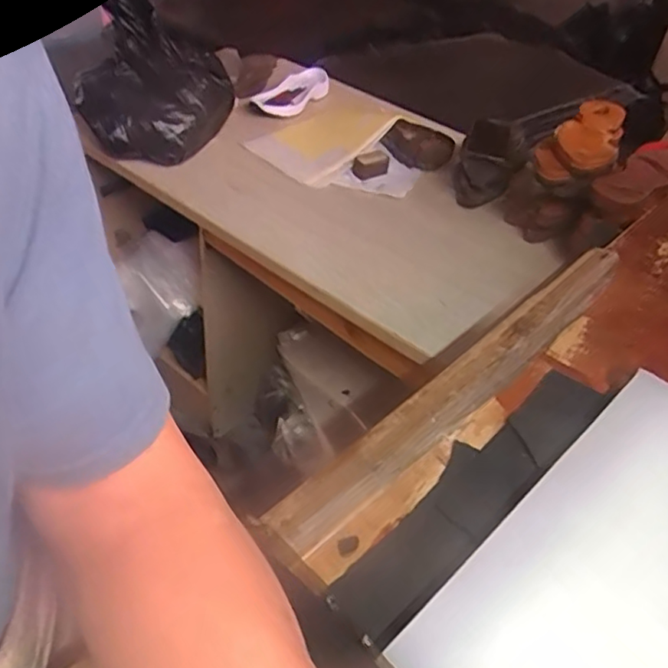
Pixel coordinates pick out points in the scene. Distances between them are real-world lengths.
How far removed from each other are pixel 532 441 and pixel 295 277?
0.551 metres

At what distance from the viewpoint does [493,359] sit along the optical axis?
1.774ft

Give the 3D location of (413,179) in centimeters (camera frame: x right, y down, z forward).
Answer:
(15.8, -30.7, 120.9)

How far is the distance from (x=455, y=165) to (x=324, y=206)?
0.994ft

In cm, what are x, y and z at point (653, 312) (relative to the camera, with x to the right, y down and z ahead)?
(34.2, -2.3, 65.1)

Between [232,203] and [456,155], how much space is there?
475 mm

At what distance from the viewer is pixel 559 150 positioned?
101.8 cm

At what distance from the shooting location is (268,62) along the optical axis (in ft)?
4.745

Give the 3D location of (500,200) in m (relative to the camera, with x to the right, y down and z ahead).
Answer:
(0.318, -0.255, 1.158)

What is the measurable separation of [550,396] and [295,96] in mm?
1098

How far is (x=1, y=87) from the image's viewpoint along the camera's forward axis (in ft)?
0.687

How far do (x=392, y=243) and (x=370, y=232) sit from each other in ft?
0.160

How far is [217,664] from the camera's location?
25.6 cm

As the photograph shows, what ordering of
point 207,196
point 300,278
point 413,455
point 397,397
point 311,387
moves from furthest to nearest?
point 311,387 → point 397,397 → point 207,196 → point 300,278 → point 413,455

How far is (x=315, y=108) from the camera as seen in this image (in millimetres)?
1448

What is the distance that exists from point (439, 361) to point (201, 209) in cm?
51.7

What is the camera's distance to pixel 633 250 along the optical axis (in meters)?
0.729

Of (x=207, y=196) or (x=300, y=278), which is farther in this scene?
(x=207, y=196)

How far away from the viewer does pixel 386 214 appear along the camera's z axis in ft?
3.696

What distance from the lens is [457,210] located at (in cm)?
115.6

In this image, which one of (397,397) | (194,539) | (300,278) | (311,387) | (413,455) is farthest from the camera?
(311,387)

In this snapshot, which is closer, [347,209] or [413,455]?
[413,455]

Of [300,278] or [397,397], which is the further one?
[397,397]
